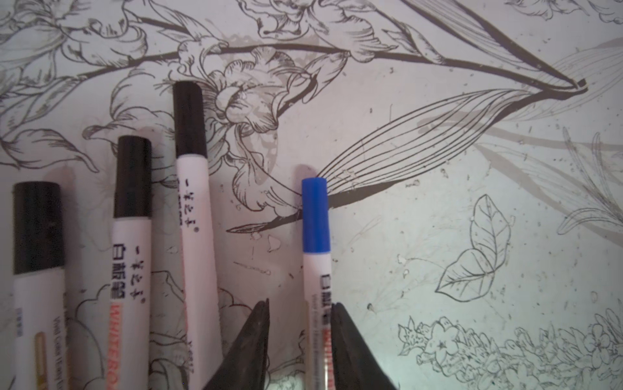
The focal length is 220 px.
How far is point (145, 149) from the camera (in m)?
0.101
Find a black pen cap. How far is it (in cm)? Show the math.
Location: (133, 188)
Edges: (132, 135), (132, 216)
Size in pixels = 216 - 135 = 81 px
True size: about 3.4 cm
Distance = focal length * true size / size in pixels = 220 * 3.4 / 81 = 9.2 cm
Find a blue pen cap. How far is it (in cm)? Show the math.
Location: (316, 237)
Edges: (302, 215), (327, 215)
Size in pixels = 327 - 302 = 25 px
True size: about 1.2 cm
Distance = focal length * true size / size in pixels = 220 * 1.2 / 25 = 10.6 cm
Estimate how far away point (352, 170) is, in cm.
12.4
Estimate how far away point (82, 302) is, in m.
0.097
